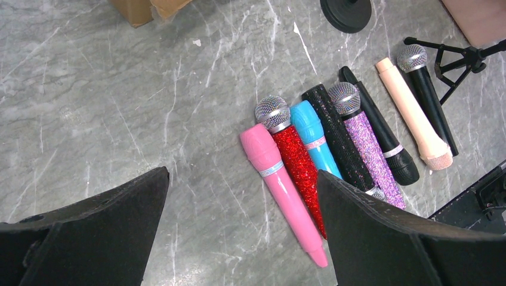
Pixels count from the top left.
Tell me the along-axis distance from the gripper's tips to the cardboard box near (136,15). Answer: 25.8 cm
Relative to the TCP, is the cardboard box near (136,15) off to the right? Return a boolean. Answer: False
